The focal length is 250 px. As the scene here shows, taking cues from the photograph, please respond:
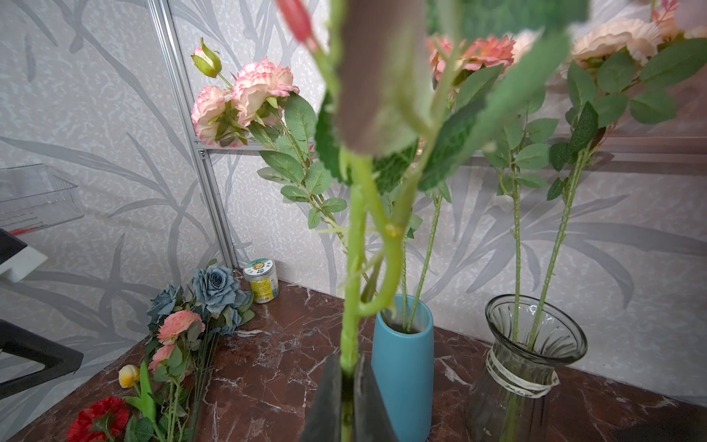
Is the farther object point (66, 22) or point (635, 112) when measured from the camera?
point (66, 22)

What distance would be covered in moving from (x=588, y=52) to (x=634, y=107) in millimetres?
77

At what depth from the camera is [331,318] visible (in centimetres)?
61.9

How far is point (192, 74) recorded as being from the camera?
0.641 meters

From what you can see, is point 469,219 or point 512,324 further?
point 469,219

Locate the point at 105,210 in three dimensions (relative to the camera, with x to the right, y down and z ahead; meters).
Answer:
(-0.545, -0.027, 0.563)

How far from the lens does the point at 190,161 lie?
2.346 feet

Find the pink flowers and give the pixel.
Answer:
(356, 229)

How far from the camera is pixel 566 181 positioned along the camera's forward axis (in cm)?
32.3

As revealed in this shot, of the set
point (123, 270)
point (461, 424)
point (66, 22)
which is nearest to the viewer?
point (461, 424)

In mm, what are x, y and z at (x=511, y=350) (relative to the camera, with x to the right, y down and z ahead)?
(188, 135, 280)

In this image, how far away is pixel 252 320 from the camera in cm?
63.1

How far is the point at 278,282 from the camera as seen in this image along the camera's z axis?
2.483 ft

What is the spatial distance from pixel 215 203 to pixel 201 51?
552 mm

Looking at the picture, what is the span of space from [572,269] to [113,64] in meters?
1.002

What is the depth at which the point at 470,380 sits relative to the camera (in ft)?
1.518

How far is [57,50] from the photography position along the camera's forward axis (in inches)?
18.51

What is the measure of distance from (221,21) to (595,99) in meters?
0.687
